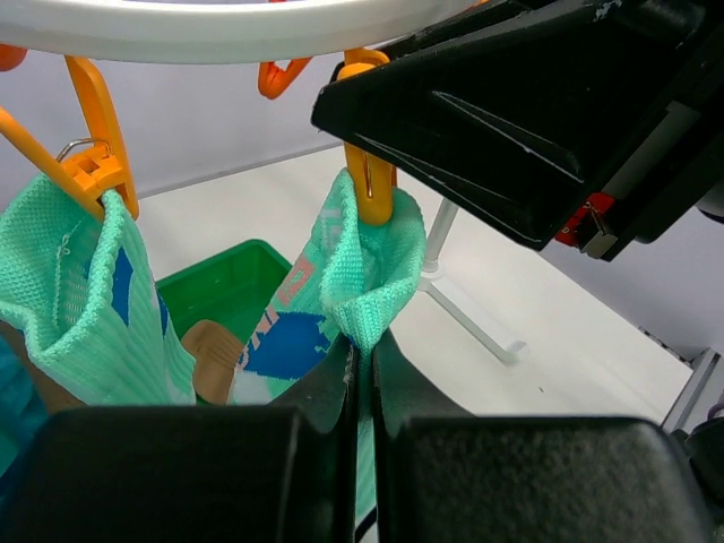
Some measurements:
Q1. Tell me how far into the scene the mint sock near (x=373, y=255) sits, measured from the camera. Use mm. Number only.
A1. 155

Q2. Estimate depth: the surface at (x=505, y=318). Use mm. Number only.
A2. 641

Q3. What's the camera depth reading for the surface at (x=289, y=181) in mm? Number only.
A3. 761

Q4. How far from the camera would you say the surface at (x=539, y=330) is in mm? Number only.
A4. 637

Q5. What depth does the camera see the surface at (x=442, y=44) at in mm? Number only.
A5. 115

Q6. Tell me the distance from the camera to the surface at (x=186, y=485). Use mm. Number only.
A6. 31

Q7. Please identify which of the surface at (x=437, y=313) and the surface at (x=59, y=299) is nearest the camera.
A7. surface at (x=59, y=299)

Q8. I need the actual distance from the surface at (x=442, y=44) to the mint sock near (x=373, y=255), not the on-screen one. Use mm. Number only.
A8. 69

